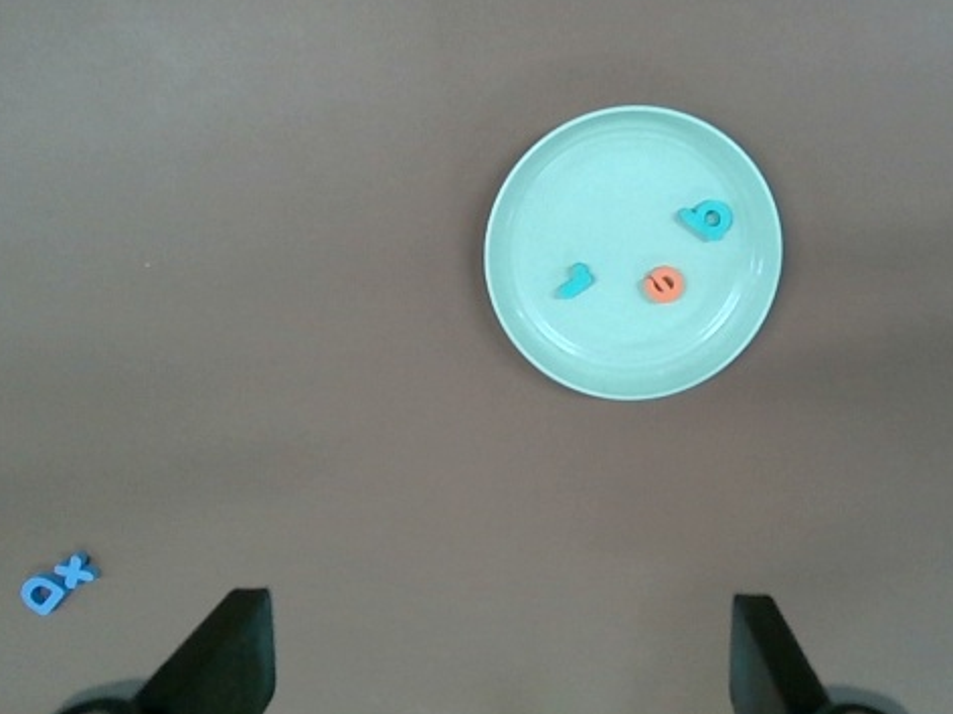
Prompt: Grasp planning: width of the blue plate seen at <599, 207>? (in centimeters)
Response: Around 19.8 cm across.

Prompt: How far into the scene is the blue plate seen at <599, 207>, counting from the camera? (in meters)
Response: Somewhere near 0.535 m.

